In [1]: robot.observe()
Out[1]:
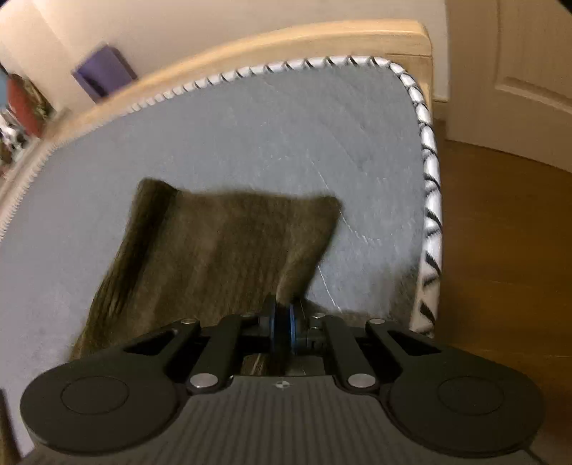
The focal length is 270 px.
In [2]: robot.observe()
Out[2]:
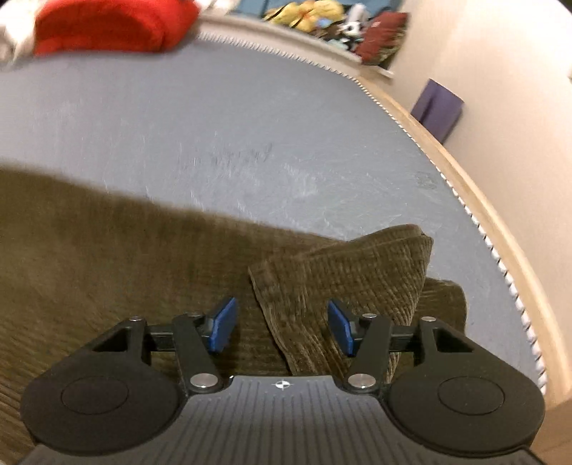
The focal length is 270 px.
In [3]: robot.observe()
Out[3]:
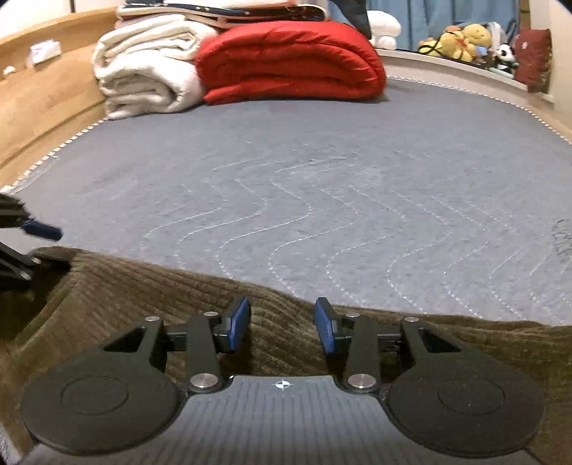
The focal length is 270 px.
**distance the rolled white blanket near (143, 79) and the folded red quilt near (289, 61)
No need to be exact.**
55 cm.

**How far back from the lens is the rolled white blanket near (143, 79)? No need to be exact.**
75 cm.

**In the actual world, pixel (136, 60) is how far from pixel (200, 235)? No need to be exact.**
89 cm.

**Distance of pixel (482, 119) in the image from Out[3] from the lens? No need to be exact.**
59 cm.

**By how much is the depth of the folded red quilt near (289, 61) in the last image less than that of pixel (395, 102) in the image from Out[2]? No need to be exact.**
29 cm.

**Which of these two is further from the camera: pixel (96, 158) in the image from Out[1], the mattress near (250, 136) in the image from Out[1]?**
Pixel (96, 158) in the image from Out[1].

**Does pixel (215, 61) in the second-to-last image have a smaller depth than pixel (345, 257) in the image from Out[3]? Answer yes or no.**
No.

